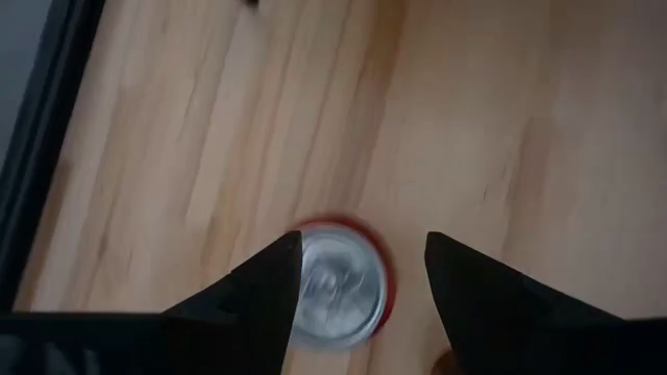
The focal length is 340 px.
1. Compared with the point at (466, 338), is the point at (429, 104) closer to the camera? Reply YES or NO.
NO
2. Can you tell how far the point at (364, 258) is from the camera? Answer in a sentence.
As far as I can tell, the point at (364, 258) is 14.8 centimeters from the camera.
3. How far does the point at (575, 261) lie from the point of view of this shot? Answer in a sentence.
In this image, the depth of the point at (575, 261) is roughly 24.9 centimeters.
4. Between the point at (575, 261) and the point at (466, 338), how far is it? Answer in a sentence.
Measured in 3D, the distance from the point at (466, 338) to the point at (575, 261) is 22.4 centimeters.
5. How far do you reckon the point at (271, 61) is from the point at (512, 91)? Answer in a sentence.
The point at (271, 61) and the point at (512, 91) sit about 19.8 centimeters from each other.
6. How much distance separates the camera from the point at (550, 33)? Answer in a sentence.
The point at (550, 33) is at a depth of 26.5 centimeters.
